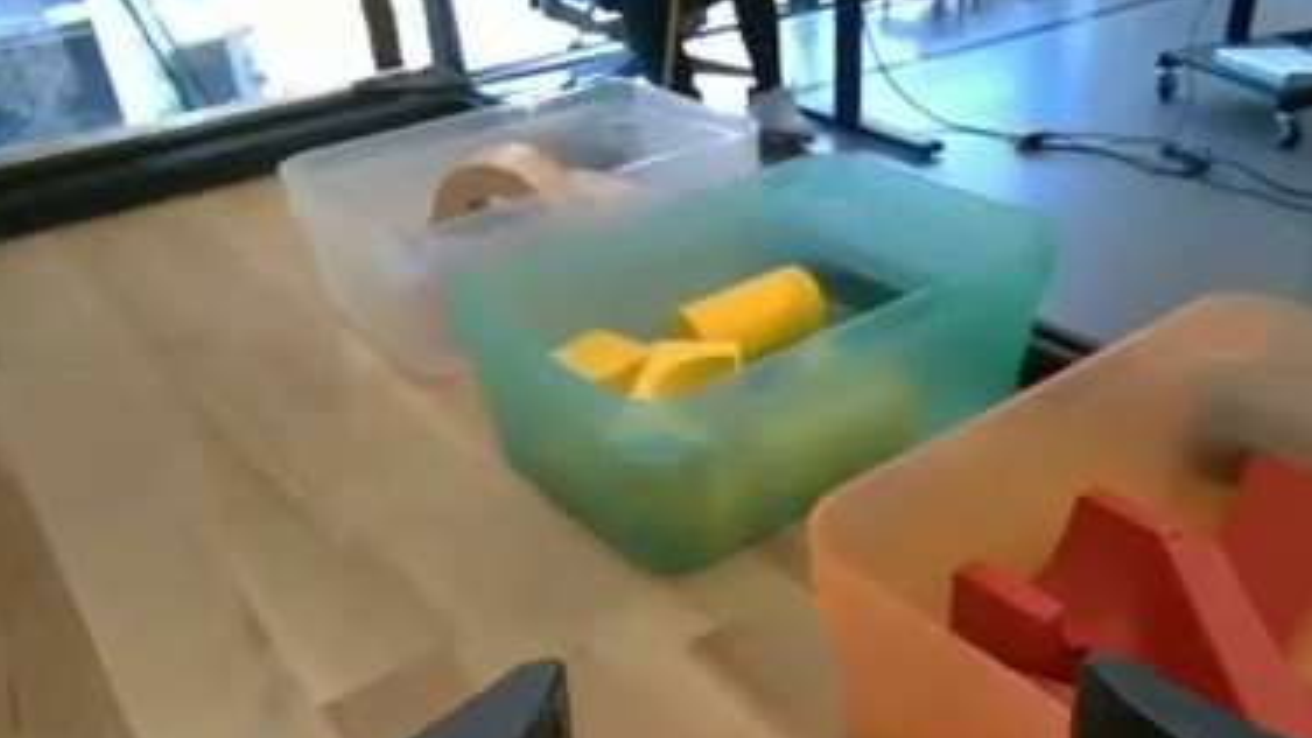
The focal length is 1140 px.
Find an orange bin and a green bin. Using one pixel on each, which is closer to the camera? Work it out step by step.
Orange bin: at (988, 722), depth ≈ 22.6 cm
Green bin: at (708, 477), depth ≈ 33.2 cm
Depths: 22.6 < 33.2
Answer: orange bin
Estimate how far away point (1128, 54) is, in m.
3.93
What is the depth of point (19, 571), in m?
0.37
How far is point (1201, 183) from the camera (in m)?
2.92
